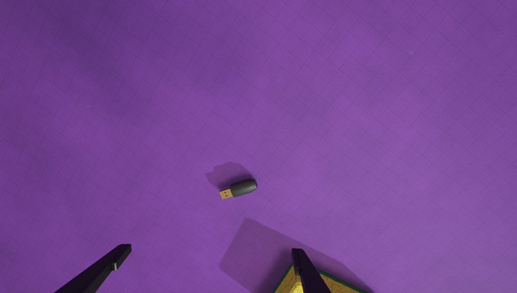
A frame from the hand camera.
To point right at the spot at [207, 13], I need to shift 18 mm to the left and 141 mm up.
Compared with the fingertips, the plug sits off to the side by 6 mm to the right.
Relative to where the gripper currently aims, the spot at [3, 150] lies 233 mm to the left and 20 mm up.
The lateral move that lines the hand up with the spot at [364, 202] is 126 mm to the right.
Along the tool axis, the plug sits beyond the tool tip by 105 mm.
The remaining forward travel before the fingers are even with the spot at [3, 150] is 131 mm.
